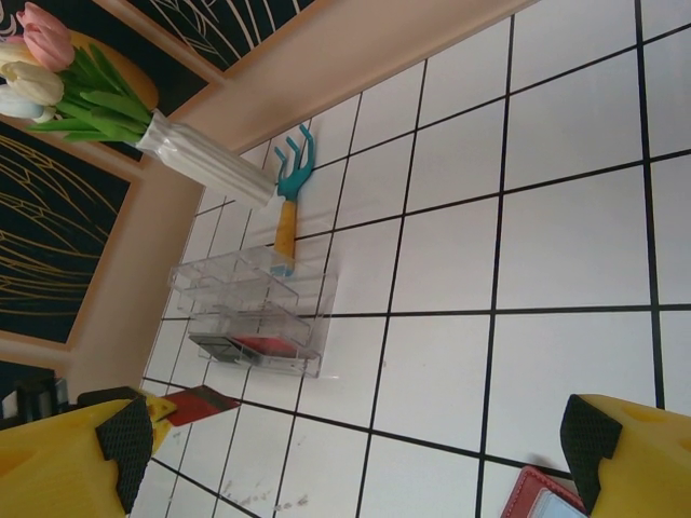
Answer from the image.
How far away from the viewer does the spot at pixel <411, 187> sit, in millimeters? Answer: About 423 millimeters from the camera.
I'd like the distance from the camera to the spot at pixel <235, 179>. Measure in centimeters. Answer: Approximately 57.9 centimeters.
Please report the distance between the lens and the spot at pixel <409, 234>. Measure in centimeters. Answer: 40.2 centimeters or so.
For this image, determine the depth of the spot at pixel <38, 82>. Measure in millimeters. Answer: Looks like 396 millimeters.
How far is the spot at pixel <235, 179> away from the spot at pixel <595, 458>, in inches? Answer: Roughly 21.9 inches in a straight line.
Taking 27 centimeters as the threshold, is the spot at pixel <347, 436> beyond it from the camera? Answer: yes
